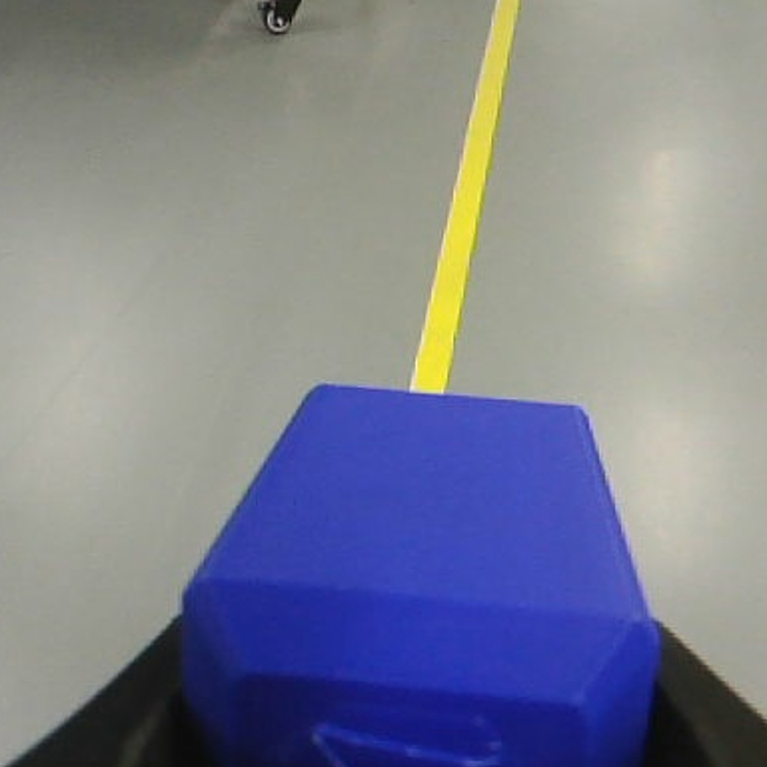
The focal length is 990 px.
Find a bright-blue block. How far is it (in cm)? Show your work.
Pixel: (414, 612)
Endpoints: (184, 670), (654, 670)
Span in pixels = 654 - 184 = 470 px
Actual span: about 4.8 cm
Distance from the camera = focal length * actual span / span in pixels = 990 * 4.8 / 470 = 10.1 cm
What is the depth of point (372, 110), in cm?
214.2
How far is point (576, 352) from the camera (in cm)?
162.5
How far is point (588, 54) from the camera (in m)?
2.358
